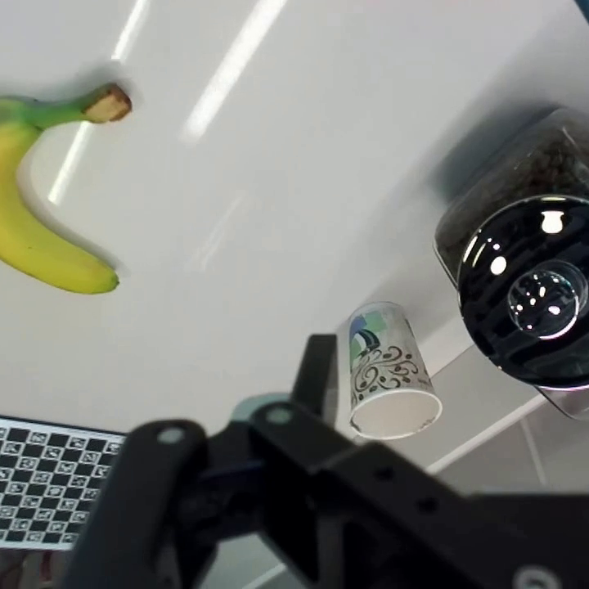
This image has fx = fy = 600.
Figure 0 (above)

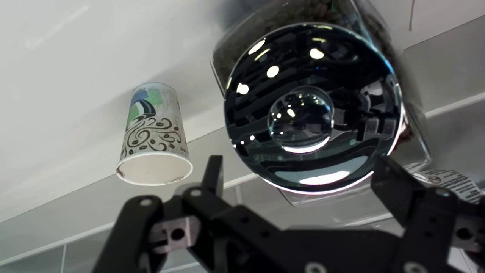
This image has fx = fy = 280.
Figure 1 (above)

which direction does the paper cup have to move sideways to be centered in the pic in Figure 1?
Right
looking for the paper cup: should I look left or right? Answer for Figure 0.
Right
